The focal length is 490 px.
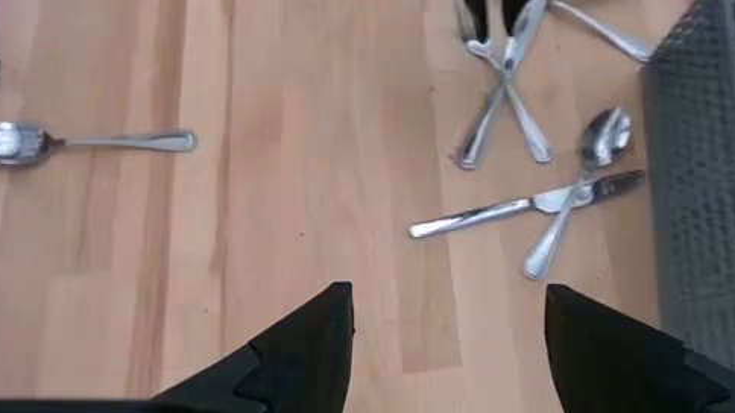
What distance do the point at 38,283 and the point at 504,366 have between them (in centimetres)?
38.4

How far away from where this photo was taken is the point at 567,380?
89 mm

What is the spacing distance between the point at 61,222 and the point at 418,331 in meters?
0.315

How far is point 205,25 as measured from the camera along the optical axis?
50.0 cm

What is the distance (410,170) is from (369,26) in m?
0.163

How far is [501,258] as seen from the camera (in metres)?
0.415

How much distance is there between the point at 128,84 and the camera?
47.8 centimetres

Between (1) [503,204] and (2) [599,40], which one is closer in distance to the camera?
(1) [503,204]

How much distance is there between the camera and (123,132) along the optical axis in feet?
1.512

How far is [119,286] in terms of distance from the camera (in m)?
0.413

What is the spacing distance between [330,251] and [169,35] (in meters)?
0.272

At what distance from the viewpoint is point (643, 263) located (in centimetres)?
41.2

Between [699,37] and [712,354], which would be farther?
[699,37]

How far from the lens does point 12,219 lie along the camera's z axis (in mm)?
435

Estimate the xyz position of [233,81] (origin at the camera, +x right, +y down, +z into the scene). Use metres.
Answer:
(-0.126, -0.119, 0.477)

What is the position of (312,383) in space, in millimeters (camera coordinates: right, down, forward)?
(-8, 26, 71)

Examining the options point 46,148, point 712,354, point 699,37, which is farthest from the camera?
point 46,148

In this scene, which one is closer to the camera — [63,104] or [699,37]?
[699,37]

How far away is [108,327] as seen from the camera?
40.2 centimetres

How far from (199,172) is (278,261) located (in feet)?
0.361

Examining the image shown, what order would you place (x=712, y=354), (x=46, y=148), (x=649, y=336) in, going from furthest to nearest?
(x=46, y=148)
(x=712, y=354)
(x=649, y=336)

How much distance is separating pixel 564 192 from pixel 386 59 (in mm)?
212

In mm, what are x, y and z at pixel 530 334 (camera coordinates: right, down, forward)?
(135, 106, 394)
